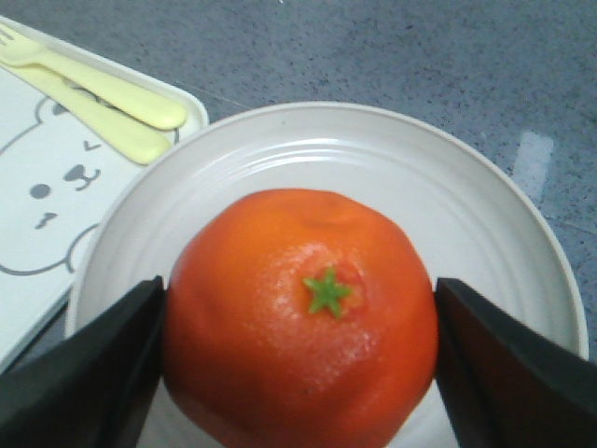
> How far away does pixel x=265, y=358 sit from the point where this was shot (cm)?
8.5 cm.
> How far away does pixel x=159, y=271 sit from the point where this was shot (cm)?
20.3 cm.
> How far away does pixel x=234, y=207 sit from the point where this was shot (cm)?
10.9 cm.
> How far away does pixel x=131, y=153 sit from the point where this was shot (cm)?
24.2 cm.
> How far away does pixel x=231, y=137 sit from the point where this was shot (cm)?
23.0 cm.
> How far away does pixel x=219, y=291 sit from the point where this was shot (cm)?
9.2 cm.
